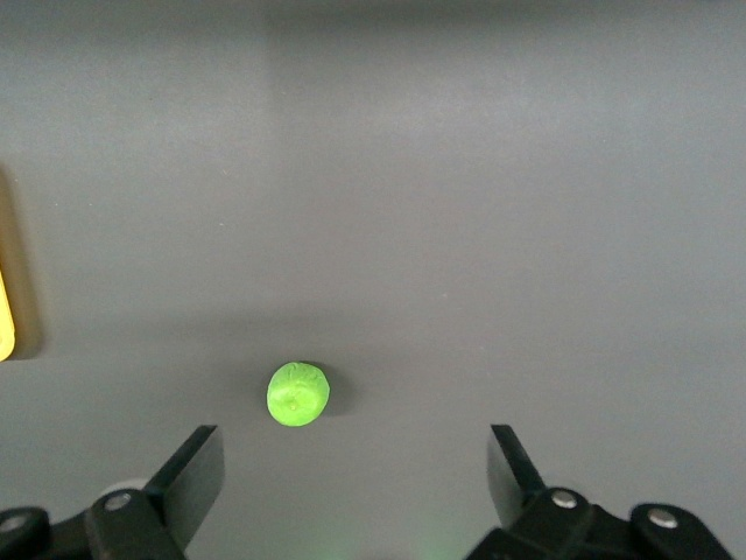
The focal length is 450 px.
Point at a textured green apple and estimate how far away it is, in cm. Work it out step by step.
Location: (298, 385)
Opposite edges: (287, 424), (308, 364)
Size in pixels = √((308 - 287)² + (424 - 364)²) = 64 px
Real size ≈ 7.7 cm
Distance from the camera = focal length · real size / size in pixels = 450 · 7.7 / 64 = 54.1 cm
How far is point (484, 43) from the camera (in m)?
0.504
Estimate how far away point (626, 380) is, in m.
0.595
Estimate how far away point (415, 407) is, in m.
0.608
